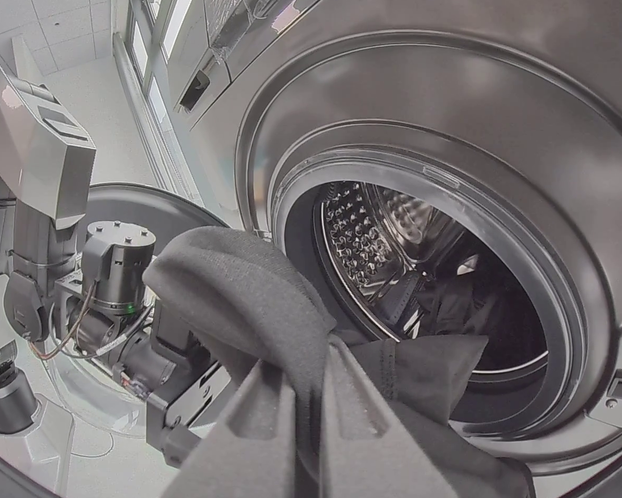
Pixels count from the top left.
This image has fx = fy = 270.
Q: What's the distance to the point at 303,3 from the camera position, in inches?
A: 4.6in
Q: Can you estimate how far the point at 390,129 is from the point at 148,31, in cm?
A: 283.9cm
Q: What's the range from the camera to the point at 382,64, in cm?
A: 12.0cm
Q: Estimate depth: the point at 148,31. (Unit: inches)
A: 66.8in
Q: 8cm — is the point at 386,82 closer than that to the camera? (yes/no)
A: no
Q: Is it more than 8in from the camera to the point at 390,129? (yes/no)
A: no
